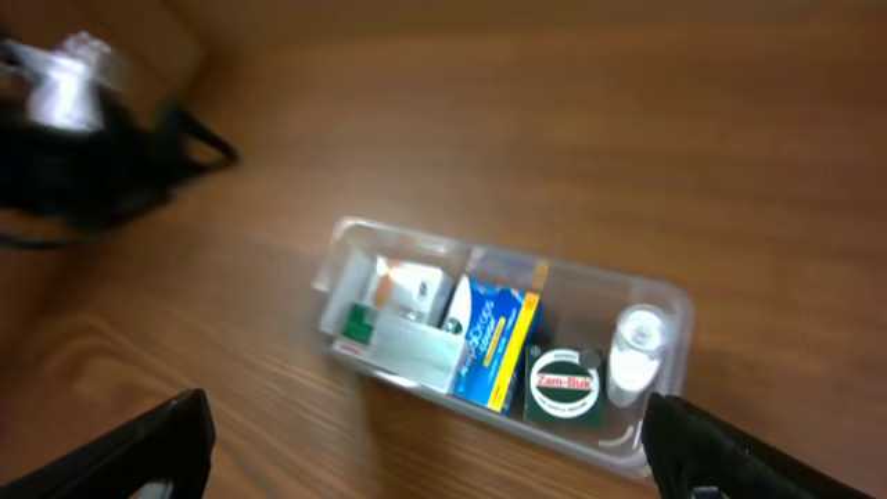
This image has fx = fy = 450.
How far sideways must you move the gripper to be aligned with the container located at (x=589, y=293)? Measure in centimetres. Leave out the unit. Positive means right.
14.3
What distance is the container located at (x=589, y=293) from the camera at? Measure in centimetres. Leave out the unit.
43.3
